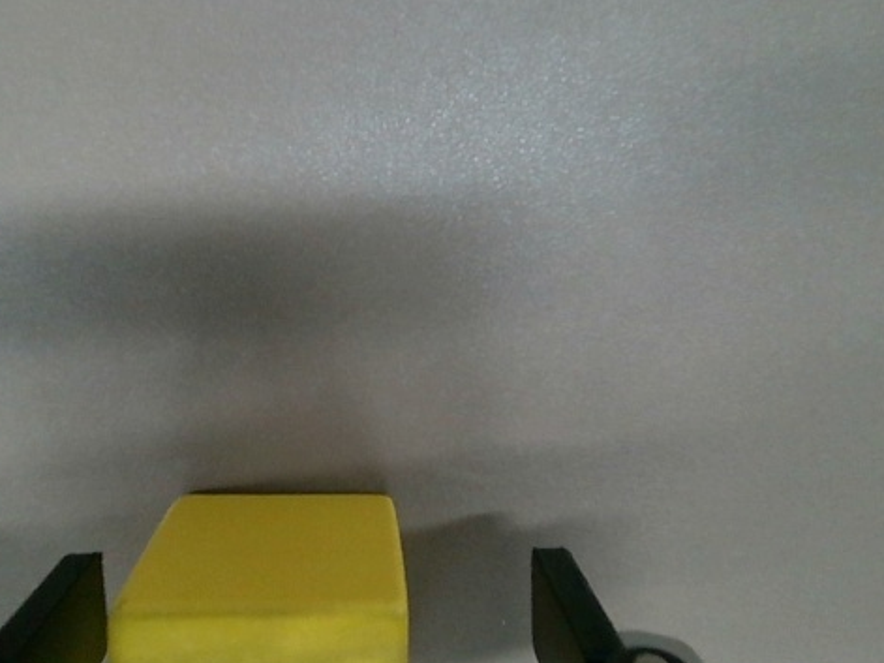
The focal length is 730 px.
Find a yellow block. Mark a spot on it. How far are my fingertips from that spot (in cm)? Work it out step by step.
Where the fingertips would meet: pixel (319, 564), depth ~ 16.4 cm
Yellow block: pixel (259, 624), depth ~ 11.7 cm
Forward = object depth - fingertip depth = 11.7 - 16.4 = -4.7 cm
Right of the fingertips ~ -0.7 cm
Down from the fingertips ~ -0.7 cm
Straight-line distance = sqrt(forward**2 + right**2 + down**2) = sqrt((-4.7)**2 + (-0.7)**2 + (-0.7)**2) = 4.8 cm
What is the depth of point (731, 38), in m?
0.148
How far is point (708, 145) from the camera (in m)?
0.150
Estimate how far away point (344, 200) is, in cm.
15.0
